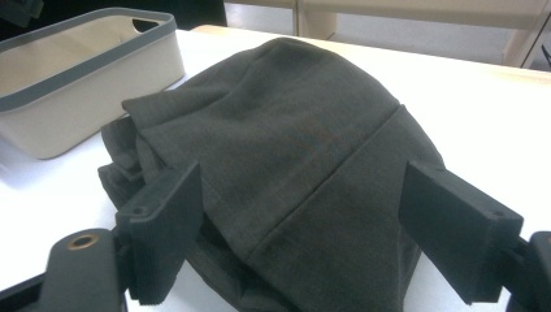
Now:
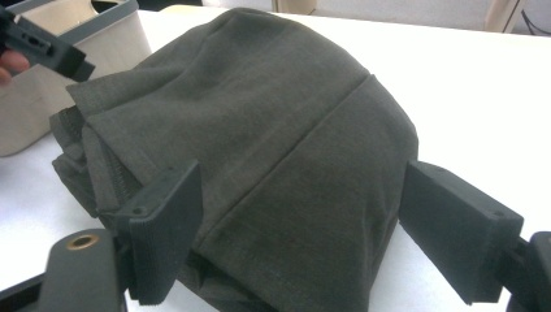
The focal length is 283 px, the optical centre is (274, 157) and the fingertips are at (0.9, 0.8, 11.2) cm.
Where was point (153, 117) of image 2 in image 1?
[202, 134]
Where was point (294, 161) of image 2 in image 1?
[334, 184]
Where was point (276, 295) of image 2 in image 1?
[317, 310]
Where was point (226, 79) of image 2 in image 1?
[268, 103]
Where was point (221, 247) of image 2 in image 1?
[267, 260]
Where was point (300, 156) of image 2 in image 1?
[340, 180]
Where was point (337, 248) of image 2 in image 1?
[374, 269]
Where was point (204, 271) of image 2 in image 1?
[246, 282]
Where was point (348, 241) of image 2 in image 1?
[385, 262]
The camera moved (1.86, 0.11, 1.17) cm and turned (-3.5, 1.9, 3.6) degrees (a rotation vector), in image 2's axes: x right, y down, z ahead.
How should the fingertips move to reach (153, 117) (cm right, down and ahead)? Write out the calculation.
In image 1: (202, 134)
Lens distortion: small
Without the rotation = (202, 134) rotated by (3.5, -1.9, -3.6) degrees = (190, 121)
Parallax in x = 190 - 153 = 37 px
Pixels from centre = 190 - 274 = -84 px
Depth = (focal length × move right - pixels from centre × move ahead) / parallax = (283 × 1.86 - (-84) × 1.17) / 37 = (526.38 - (-98.28)) / 37 = 624.66 / 37 = 16.9 cm
Right of the camera = (x - centre x) × depth / focal length = (153 - 274) × 16.9 / 283 = -7.2 cm
Down from the camera = (y - centre y) × depth / focal length = (117 - 157) × 16.9 / 283 = -2.4 cm
From the fingertips = (right, down, depth) - fingertips = (-7.2, -2.4, 16.9) - (0.9, 0.8, 11.2) = (-8.1, -3.2, 5.7) cm
Between the fingers? no
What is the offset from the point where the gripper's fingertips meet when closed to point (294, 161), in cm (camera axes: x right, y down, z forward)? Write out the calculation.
In image 1: (334, 184)
Lens distortion: small
Without the rotation = (334, 184) rotated by (3.5, -1.9, -3.6) degrees = (325, 163)
Parallax in x = 325 - 294 = 31 px
Pixels from centre = 325 - 274 = 51 px
Depth = (focal length × move right - pixels from centre × move ahead) / parallax = (283 × 1.86 - 51 × 1.17) / 31 = (526.38 - 59.67) / 31 = 466.71 / 31 = 15.1 cm
Right of the camera = (x - centre x) × depth / focal length = (294 - 274) × 15.1 / 283 = 1.1 cm
Down from the camera = (y - centre y) × depth / focal length = (161 - 157) × 15.1 / 283 = 0.2 cm
From the fingertips = (right, down, depth) - fingertips = (1.1, 0.2, 15.1) - (0.9, 0.8, 11.2) = (0.2, -0.6, 3.9) cm
Between the fingers? no
